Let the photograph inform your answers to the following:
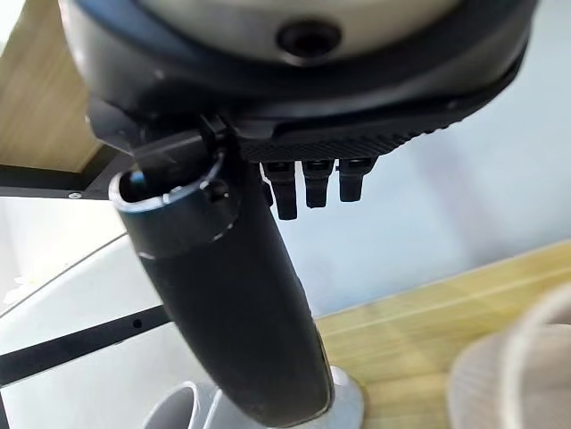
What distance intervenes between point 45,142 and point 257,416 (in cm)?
27.1

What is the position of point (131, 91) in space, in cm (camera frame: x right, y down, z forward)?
(-2.8, -2.3, 4.8)

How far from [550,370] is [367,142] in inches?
9.10

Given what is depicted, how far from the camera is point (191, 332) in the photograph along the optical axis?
0.214 feet

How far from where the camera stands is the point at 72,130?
0.735 feet

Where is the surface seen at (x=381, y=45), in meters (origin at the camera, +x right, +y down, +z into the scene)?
(0.015, -0.027, 0.042)

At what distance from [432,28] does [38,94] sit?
257 millimetres

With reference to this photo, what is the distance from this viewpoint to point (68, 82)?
7.45 inches

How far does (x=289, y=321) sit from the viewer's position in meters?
0.07

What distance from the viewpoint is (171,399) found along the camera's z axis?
0.27 meters

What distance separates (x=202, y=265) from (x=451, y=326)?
26.4 cm

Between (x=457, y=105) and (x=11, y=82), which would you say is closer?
(x=457, y=105)

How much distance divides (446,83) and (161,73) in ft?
0.16

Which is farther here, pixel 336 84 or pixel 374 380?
pixel 374 380

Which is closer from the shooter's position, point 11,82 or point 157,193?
point 157,193

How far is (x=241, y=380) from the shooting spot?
2.96 inches

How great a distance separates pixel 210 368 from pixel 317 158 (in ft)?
0.21

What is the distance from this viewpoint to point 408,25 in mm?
39

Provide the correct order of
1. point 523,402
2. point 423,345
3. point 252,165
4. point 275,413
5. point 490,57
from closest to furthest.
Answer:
point 490,57 → point 252,165 → point 275,413 → point 523,402 → point 423,345

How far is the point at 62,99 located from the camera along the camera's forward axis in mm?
197

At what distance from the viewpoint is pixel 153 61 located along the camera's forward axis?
0.04 m

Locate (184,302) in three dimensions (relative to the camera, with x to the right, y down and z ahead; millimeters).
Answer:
(-23, 18, 62)

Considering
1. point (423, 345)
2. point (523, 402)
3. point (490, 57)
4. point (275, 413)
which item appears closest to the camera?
point (490, 57)
